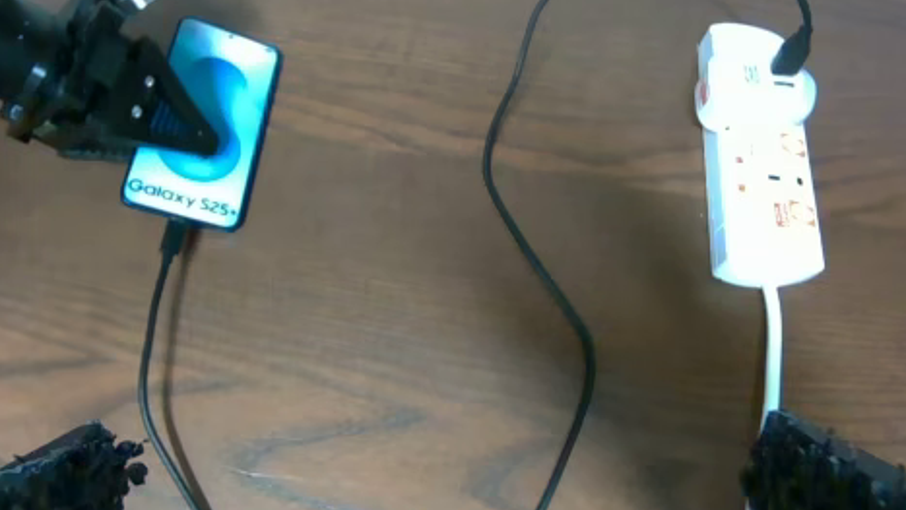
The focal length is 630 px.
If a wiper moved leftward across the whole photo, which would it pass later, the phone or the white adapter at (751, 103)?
The phone.
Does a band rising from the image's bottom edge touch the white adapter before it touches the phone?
No.
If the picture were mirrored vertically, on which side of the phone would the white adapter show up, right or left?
Right.
